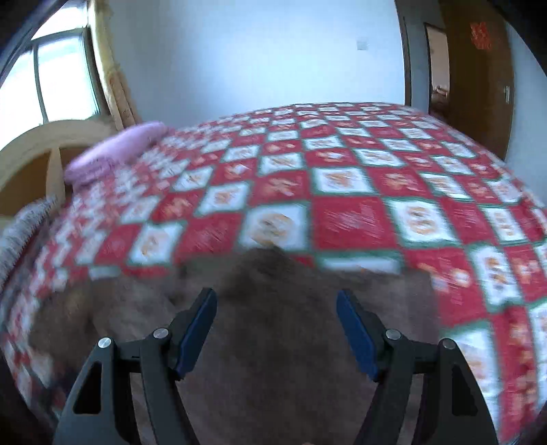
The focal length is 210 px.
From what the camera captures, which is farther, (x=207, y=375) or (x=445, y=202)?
(x=445, y=202)

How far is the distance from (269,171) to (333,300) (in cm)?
28.1

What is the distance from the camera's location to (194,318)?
8.1 centimetres

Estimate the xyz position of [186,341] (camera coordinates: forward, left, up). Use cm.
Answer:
(6.8, 3.4, -4.1)

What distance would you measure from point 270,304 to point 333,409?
101mm

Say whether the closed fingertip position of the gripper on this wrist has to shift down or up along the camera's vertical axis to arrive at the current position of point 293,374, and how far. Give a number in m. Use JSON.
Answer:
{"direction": "down", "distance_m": 0.063}

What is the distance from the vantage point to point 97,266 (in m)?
0.26

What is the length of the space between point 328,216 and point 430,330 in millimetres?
170

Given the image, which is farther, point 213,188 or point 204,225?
point 213,188

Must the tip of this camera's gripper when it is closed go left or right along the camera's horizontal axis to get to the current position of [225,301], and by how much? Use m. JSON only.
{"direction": "left", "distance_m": 0.045}

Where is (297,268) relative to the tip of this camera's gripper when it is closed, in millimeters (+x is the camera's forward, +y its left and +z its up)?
(59, -19, 7)

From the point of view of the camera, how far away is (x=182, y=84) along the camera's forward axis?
1.42m

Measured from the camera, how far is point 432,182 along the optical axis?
272 millimetres

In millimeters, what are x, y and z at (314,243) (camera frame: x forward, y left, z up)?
(222, -41, -9)

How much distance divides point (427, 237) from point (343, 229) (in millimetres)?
105

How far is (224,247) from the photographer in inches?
9.97

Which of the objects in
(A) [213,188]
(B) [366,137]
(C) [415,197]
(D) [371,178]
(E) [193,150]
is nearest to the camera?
(C) [415,197]

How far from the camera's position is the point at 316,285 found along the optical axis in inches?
6.76

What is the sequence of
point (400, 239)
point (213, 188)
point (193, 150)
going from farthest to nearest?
point (193, 150)
point (213, 188)
point (400, 239)

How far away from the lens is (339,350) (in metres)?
0.13

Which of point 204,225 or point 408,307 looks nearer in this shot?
point 408,307

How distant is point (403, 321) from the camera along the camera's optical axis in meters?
0.13

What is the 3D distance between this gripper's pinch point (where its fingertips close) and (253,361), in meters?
0.06

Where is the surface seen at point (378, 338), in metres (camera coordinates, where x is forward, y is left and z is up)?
(0.068, -0.040, -0.040)

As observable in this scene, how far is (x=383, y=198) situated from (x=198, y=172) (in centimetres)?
38.2

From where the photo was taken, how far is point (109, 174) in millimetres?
674

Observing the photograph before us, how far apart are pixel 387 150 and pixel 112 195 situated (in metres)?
0.74
